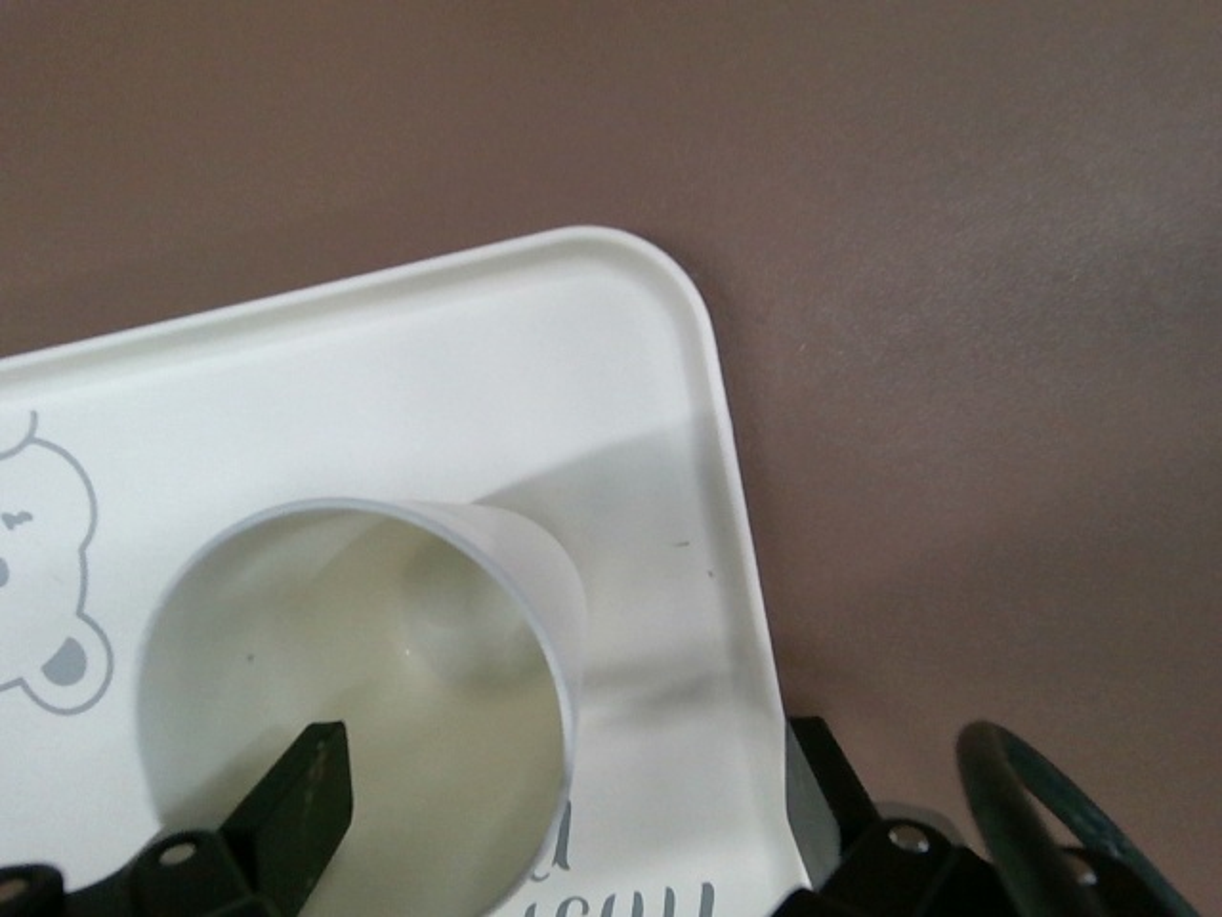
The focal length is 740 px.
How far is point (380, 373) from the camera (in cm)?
20.3
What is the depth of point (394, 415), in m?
0.204
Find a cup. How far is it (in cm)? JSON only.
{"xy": [422, 625], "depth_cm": 20.1}
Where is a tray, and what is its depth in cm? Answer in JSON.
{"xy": [537, 377], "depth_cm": 19.8}
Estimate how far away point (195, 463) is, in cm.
21.1
